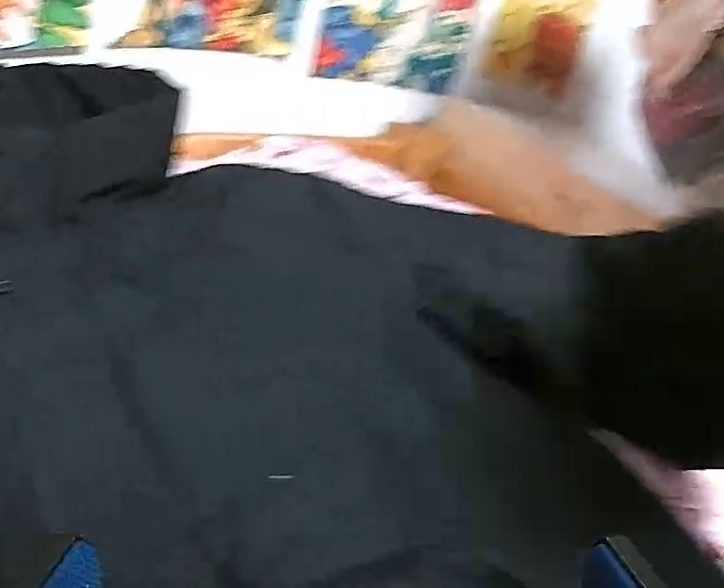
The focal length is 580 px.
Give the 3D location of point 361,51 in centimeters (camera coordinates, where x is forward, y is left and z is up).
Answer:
(73.9, -0.1, 32.9)

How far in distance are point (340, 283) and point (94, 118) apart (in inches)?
8.16

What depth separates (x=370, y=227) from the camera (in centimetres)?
42.7

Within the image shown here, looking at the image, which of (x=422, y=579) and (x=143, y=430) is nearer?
(x=422, y=579)

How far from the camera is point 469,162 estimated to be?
772 mm

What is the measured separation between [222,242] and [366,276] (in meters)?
0.097

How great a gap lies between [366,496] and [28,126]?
33.7 centimetres

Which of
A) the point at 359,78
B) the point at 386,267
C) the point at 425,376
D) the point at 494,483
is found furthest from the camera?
the point at 359,78

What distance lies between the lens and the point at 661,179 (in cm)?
62.5

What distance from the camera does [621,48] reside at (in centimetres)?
104.1

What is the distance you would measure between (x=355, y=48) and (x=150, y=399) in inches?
23.96

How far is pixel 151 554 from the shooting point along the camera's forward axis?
8.11 inches

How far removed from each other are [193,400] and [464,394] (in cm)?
15.2

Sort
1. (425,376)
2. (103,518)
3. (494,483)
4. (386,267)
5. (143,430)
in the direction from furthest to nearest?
1. (386,267)
2. (425,376)
3. (494,483)
4. (143,430)
5. (103,518)

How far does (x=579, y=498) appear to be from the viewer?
285 mm

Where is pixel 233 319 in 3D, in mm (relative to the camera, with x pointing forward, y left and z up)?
(326, 73, -14)

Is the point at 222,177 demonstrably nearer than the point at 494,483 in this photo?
No

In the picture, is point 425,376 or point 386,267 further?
point 386,267

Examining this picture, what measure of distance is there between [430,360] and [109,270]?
202mm

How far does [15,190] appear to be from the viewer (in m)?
0.324

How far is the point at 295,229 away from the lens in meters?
0.402

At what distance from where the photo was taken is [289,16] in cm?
65.4

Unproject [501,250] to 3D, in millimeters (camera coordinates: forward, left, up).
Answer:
(436, -106, 35)
